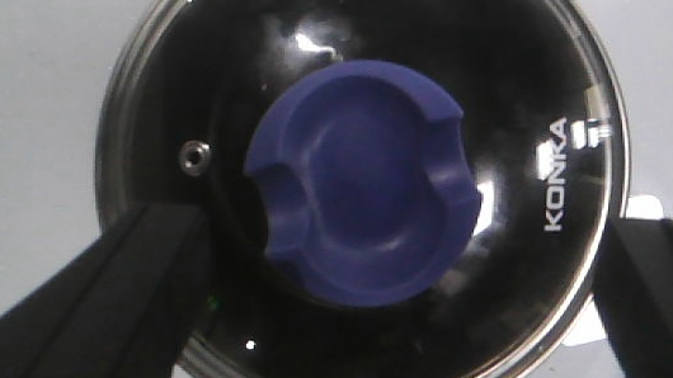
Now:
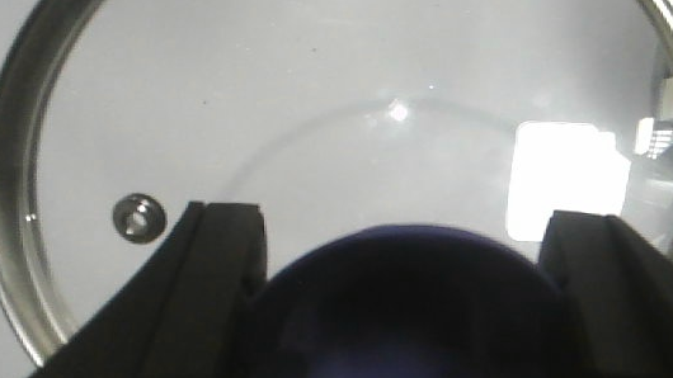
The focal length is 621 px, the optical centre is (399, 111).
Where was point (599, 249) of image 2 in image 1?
on the gripper
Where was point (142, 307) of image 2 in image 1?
on the gripper
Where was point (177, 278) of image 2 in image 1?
on the gripper
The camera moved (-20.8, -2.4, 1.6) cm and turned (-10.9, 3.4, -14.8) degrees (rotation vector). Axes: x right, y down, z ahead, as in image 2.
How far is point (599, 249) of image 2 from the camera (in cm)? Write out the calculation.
Match in image 1: it moves with the camera, so can't triangulate
Depth by eye ≈ 10.0 cm
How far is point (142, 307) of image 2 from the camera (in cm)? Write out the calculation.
Match in image 1: it moves with the camera, so can't triangulate
Depth by eye ≈ 8.2 cm
